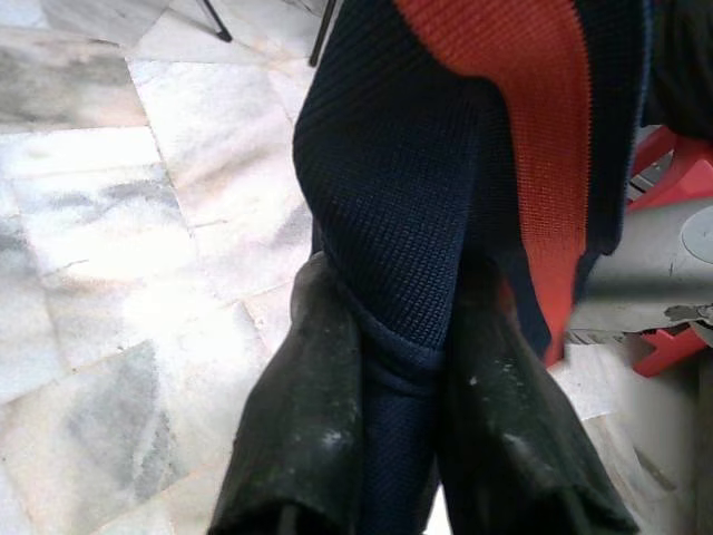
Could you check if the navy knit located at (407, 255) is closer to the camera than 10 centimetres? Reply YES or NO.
YES.
